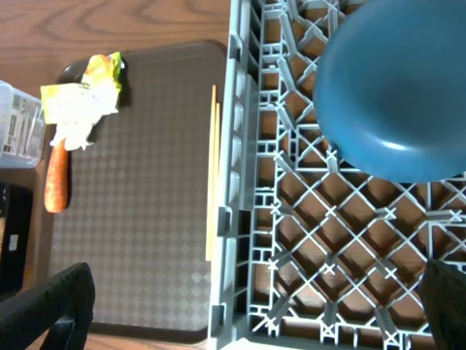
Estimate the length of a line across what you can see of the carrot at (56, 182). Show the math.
Real size ≈ 10.3 cm
Edges: (56, 145), (56, 212)
Size in pixels = 212 − 145 = 67 px
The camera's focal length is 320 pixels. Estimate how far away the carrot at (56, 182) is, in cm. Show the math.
Distance = focal length × real size / size in pixels = 320 × 10.3 / 67 = 49.2 cm
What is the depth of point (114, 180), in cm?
46.7
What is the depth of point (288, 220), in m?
0.389
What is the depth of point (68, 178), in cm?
48.8
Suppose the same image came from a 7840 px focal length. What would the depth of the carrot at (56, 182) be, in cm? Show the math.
Distance = focal length × real size / size in pixels = 7840 × 10.3 / 67 = 1205.3 cm
